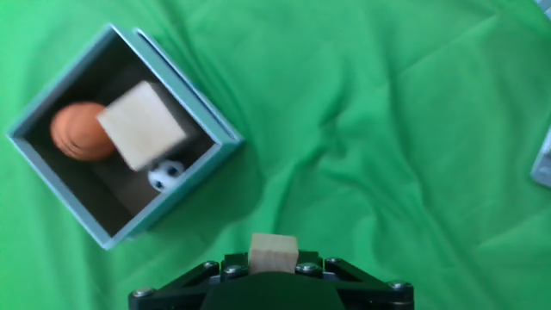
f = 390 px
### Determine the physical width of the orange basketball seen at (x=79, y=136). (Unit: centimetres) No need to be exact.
5

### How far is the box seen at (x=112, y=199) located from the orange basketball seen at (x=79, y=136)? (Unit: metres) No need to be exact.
0.08

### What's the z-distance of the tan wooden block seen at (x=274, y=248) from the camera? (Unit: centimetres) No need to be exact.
15

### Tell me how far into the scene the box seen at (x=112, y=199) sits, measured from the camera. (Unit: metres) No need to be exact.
0.41

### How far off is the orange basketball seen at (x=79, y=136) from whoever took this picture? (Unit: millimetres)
360

